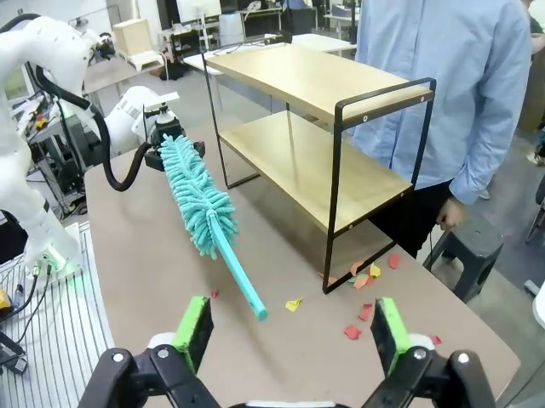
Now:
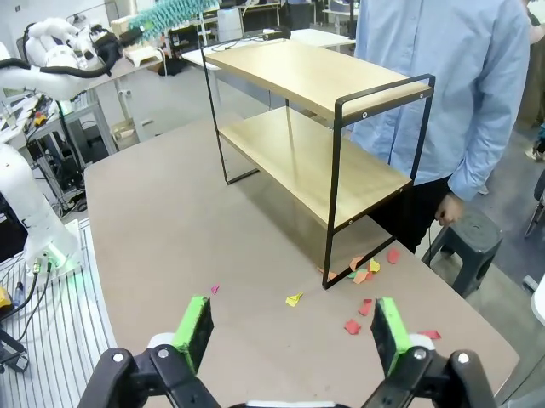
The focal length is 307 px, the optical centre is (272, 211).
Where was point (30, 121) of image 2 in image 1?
[31, 124]
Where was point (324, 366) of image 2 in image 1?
[323, 371]
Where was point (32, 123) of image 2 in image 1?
[34, 126]
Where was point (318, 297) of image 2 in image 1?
[318, 302]
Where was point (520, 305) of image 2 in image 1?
[521, 310]
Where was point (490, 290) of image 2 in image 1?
[491, 294]
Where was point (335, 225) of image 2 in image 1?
[336, 230]
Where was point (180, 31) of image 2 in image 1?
[182, 35]
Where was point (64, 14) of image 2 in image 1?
[66, 18]
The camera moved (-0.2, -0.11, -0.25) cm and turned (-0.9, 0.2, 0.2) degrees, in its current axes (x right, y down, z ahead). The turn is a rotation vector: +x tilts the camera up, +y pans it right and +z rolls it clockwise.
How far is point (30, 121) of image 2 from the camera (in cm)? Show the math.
Same point in image 1: (31, 124)
Lens distortion: too large to triangulate
Depth: about 176.0 cm
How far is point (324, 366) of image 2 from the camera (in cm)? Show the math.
Same point in image 1: (323, 371)
Lens distortion: too large to triangulate
Depth: about 44.7 cm
